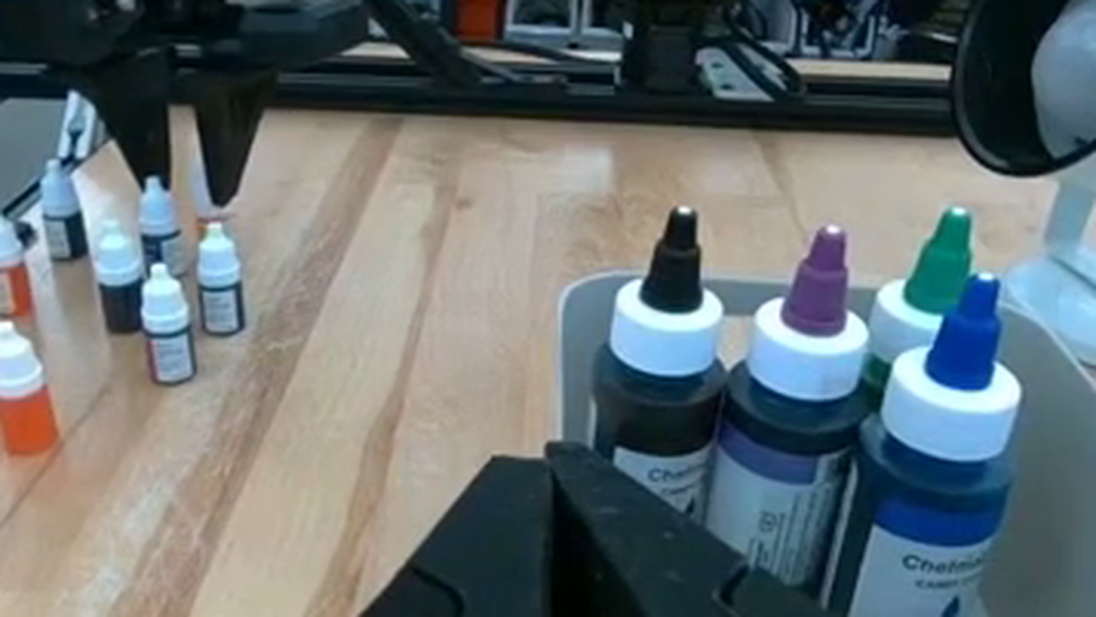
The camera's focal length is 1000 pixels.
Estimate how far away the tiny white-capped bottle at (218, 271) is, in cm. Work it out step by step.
True size ~ 4.7 cm
Edge pixels: (215, 225), (224, 335)
Size in pixels = sqrt((224 - 215)**2 + (335 - 225)**2) = 110 px
Depth = focal length * true size / size in pixels = 1000 * 4.7 / 110 = 42.7 cm
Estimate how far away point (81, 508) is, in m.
0.33
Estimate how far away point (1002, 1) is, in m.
0.41
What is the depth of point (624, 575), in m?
0.07
